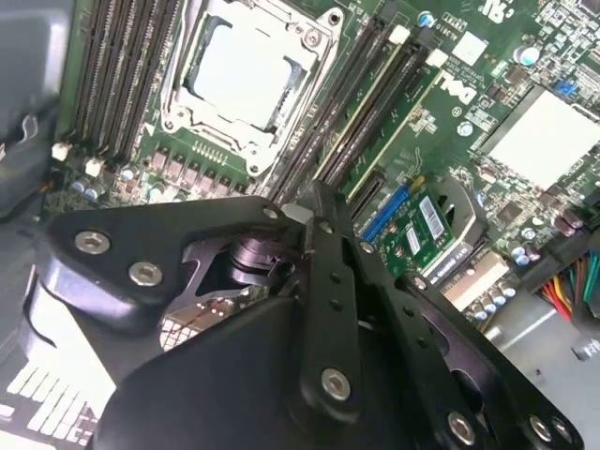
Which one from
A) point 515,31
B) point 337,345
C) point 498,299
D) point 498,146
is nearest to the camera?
point 337,345

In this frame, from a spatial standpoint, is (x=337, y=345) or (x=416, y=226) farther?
(x=416, y=226)

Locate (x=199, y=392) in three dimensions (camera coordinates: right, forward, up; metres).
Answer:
(-0.016, 0.061, -0.028)

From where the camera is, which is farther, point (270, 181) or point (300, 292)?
point (270, 181)

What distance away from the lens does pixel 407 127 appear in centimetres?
21.0

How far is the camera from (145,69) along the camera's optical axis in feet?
0.66

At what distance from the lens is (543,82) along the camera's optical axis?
19.2 cm

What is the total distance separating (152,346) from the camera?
0.07 metres

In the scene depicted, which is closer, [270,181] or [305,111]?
[305,111]

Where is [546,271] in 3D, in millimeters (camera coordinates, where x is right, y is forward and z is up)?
(158, 235, -31)

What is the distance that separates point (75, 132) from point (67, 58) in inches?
1.63

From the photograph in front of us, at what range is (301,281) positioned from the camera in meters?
0.10

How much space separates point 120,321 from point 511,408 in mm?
89

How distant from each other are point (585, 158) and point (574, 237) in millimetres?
48

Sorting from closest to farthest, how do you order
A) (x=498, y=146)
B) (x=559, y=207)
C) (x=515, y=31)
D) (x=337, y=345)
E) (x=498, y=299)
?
(x=337, y=345), (x=515, y=31), (x=498, y=146), (x=559, y=207), (x=498, y=299)

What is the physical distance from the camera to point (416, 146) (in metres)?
0.22

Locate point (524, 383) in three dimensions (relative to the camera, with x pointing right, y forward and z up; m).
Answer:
(0.059, 0.096, -0.042)

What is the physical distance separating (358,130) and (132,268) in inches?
6.41

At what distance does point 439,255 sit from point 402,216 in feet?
0.16

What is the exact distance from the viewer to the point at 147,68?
0.659 feet

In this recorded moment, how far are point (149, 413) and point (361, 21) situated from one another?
0.619 feet

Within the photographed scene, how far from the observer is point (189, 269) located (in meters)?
0.10

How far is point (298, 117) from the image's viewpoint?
20.9 centimetres
